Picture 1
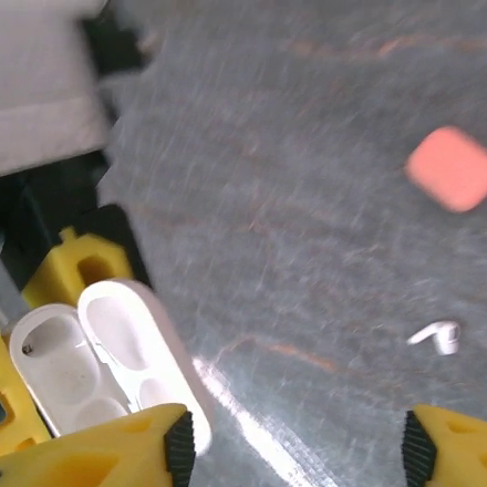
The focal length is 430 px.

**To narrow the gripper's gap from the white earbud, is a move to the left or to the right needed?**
right

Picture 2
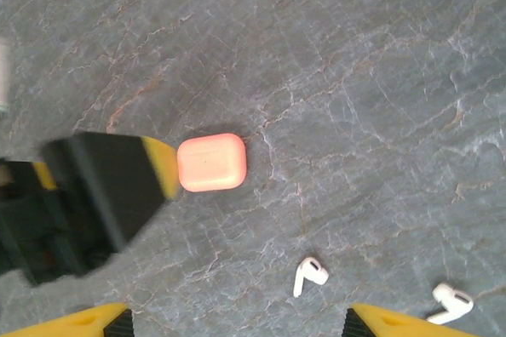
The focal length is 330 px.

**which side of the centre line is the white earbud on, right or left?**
right

